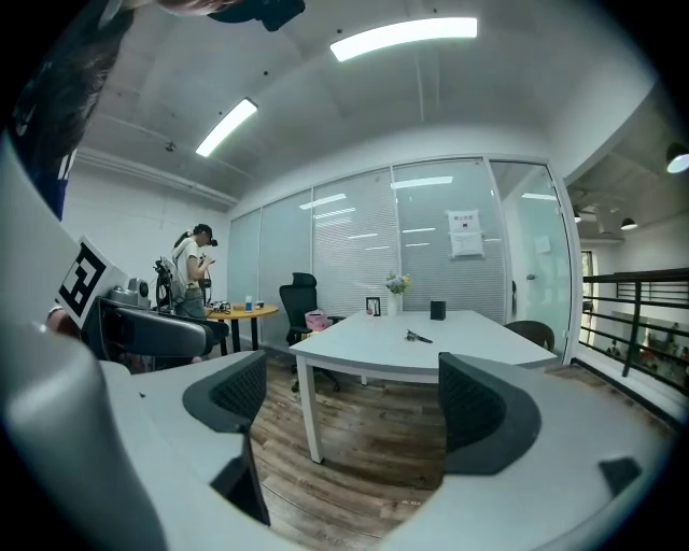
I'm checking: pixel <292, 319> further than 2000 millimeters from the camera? No.
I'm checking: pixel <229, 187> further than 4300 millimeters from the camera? No.
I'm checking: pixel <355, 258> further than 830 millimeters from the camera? Yes.
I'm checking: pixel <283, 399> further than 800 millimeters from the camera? Yes.
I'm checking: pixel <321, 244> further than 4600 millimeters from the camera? No.
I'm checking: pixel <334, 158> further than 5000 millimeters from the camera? No.
